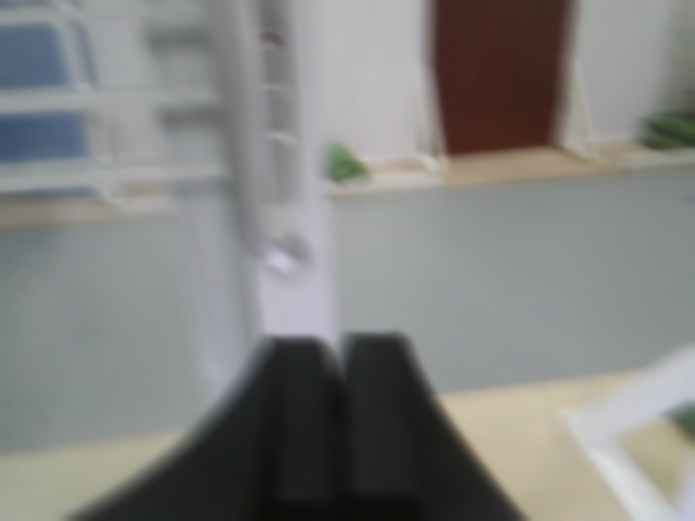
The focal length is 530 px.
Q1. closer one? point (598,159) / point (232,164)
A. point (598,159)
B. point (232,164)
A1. B

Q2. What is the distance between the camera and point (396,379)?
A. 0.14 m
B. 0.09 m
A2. B

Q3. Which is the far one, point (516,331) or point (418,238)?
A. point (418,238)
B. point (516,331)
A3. A

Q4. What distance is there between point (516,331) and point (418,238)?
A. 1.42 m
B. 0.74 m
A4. B

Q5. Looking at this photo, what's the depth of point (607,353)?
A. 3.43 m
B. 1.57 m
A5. B

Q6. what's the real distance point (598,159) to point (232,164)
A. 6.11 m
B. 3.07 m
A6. B

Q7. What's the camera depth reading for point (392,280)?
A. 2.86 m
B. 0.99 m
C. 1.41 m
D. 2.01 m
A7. D

